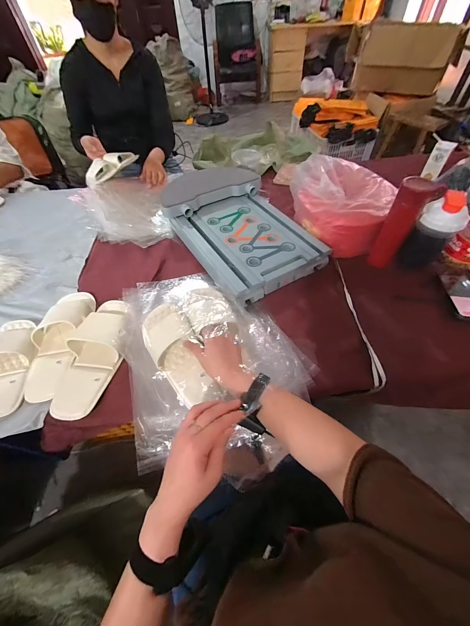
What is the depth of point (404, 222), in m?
0.590
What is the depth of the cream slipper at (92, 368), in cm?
55.9
